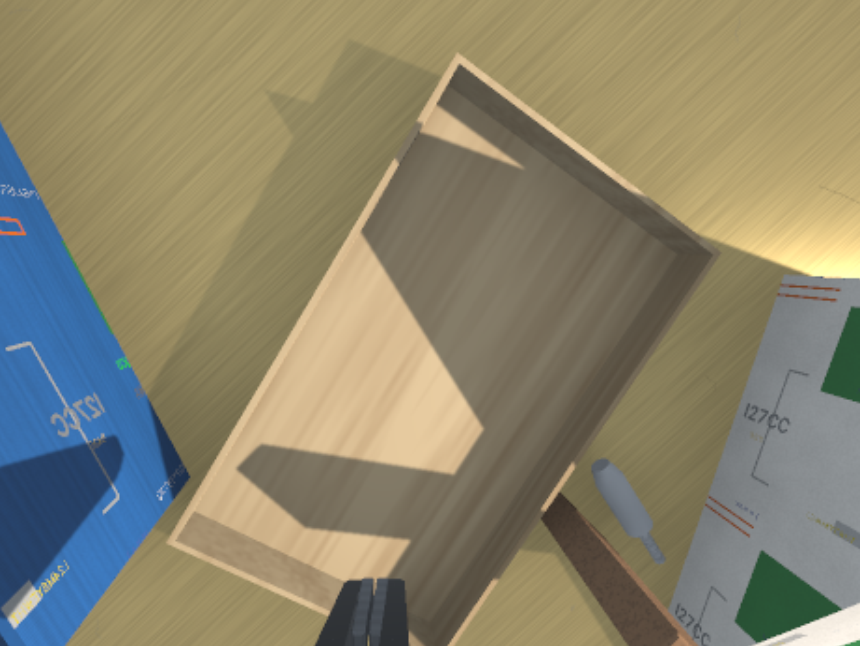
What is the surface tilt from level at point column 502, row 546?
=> approx. 89°
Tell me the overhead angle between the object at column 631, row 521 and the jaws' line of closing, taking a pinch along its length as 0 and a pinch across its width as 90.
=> approx. 57°
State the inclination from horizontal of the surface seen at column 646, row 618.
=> approx. 90°
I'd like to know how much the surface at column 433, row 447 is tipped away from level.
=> approx. 0°
